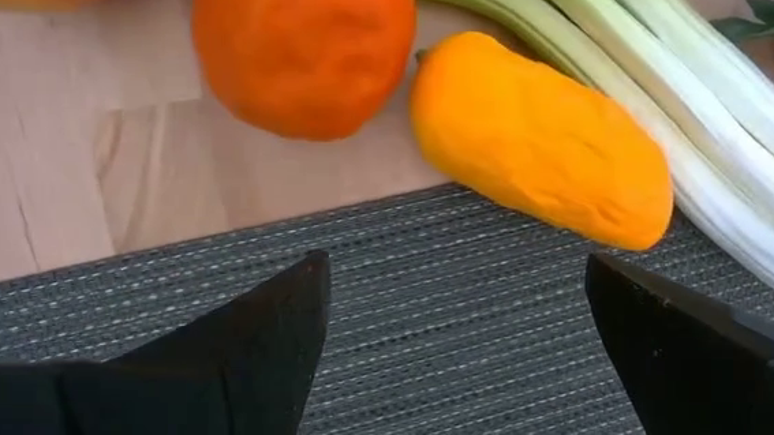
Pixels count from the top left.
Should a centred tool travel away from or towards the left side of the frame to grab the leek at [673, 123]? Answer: away from
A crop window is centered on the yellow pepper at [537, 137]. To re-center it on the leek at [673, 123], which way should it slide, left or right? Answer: right
